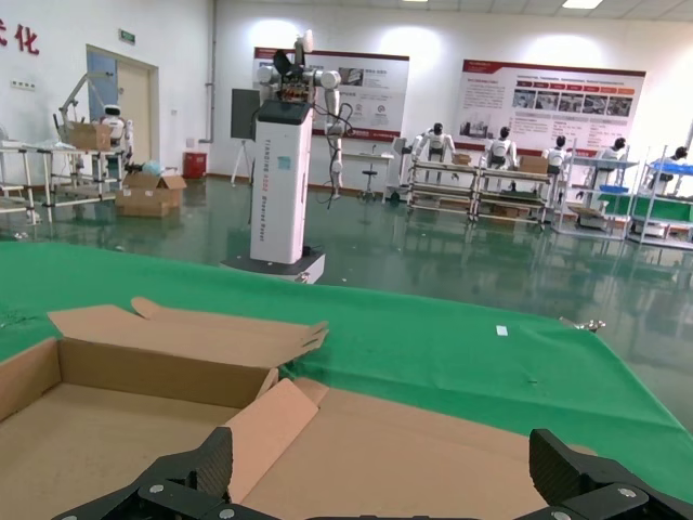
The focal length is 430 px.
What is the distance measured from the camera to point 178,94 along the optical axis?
6344mm

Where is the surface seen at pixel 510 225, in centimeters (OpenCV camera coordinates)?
(217.7, -49.5, 570.1)

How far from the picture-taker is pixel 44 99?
4.649 m

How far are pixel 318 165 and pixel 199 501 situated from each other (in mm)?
6412

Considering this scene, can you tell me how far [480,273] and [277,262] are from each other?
1.932 metres

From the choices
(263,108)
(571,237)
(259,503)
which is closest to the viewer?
(259,503)

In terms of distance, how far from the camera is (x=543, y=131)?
6051 mm

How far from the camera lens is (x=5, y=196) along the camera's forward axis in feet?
13.686

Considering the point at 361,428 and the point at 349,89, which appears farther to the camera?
the point at 349,89

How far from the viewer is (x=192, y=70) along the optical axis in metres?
6.511

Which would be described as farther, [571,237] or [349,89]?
[349,89]

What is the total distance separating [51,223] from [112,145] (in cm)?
129.2

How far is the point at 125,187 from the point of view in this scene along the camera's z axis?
4.726m

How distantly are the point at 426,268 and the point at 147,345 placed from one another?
336.3cm

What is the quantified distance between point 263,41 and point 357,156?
7.464 ft

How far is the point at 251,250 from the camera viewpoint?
2.635 meters

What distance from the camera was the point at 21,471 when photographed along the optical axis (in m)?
0.341

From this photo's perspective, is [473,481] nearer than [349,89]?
Yes

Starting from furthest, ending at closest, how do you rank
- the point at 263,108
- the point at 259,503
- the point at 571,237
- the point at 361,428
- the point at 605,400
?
the point at 571,237, the point at 263,108, the point at 605,400, the point at 361,428, the point at 259,503

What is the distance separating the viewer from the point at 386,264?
373.3 cm

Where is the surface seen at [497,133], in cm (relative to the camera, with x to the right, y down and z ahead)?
(215.6, -186.8, 612.6)

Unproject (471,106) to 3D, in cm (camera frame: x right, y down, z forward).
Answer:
(179.4, -227.9, 617.7)

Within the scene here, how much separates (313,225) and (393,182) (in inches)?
83.00
